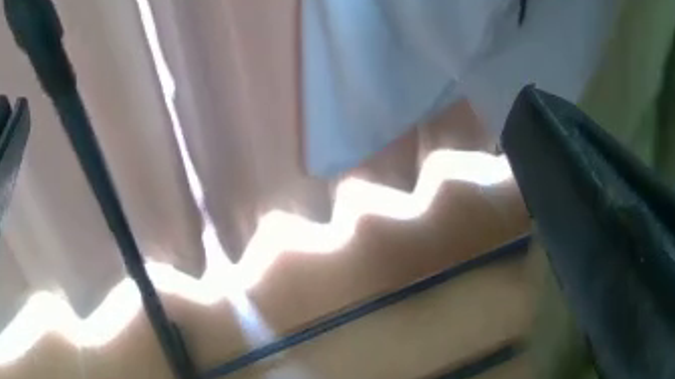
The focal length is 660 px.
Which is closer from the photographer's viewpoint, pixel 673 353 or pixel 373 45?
pixel 673 353

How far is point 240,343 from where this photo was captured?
1.117m

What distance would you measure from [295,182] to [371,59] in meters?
0.380

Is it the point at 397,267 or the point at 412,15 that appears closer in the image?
the point at 412,15

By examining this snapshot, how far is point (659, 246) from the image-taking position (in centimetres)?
10.0

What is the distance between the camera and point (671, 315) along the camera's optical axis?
9.6cm

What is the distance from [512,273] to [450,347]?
0.178 meters

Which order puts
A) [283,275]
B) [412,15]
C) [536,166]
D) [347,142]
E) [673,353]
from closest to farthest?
[673,353] → [536,166] → [412,15] → [347,142] → [283,275]

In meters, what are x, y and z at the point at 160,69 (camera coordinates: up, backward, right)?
(0.156, -0.820, -0.230)

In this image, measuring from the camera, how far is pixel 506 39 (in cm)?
65.7

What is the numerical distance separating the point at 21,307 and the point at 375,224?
2.170 ft

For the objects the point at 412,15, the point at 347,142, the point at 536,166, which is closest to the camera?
the point at 536,166

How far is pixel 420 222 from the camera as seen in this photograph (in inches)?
49.58

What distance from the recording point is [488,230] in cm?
124.7

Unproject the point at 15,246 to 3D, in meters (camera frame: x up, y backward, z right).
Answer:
(-0.096, -1.016, -0.529)

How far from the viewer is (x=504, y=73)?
2.228 ft

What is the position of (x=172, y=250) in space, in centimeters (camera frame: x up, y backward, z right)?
(-10.6, -112.4, -28.8)

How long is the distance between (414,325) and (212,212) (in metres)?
0.383

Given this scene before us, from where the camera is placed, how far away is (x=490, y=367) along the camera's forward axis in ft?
3.620

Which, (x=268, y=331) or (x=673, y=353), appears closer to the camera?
(x=673, y=353)

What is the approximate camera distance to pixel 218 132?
94.9 centimetres

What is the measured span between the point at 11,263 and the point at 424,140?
72.8 centimetres

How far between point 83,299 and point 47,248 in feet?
0.510
